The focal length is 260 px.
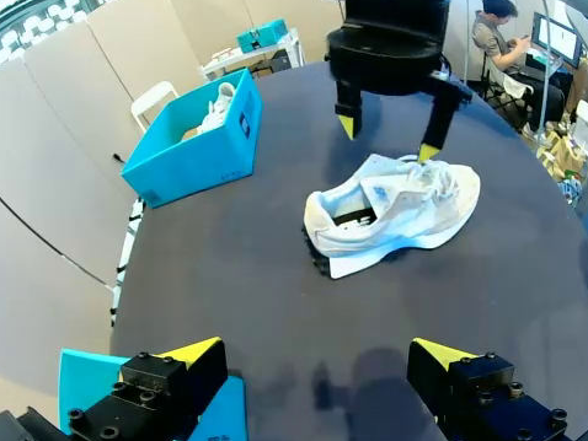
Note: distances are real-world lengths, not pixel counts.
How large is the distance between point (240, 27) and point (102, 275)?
2358 millimetres

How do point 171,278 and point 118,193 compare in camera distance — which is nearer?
point 171,278

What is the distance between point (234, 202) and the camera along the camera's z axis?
52.9 cm

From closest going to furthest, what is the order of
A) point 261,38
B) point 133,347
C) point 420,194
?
point 420,194, point 133,347, point 261,38

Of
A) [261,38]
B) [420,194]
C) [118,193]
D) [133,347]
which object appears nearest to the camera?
[420,194]

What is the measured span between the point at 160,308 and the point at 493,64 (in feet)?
7.567

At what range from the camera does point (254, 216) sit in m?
0.484

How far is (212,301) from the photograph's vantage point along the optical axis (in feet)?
1.312

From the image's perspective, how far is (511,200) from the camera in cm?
34.2

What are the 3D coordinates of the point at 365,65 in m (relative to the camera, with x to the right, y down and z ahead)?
(0.038, -0.090, 0.126)

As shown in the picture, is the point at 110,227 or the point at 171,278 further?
the point at 110,227

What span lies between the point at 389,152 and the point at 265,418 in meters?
0.510

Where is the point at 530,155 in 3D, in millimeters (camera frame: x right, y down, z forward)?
(513, -164, 383)

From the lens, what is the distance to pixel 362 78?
0.442 ft

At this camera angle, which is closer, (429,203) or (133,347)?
(429,203)

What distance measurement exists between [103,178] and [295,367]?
6.773 ft

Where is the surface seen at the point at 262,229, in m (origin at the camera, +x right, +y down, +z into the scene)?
(-0.056, 0.015, 0.460)

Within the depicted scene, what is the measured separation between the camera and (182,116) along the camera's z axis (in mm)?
791

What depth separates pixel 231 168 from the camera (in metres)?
0.548

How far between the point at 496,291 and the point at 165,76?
2.876 metres

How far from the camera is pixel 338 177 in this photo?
484 millimetres

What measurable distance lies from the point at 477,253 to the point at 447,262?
0.055 metres

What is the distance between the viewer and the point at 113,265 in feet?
5.075
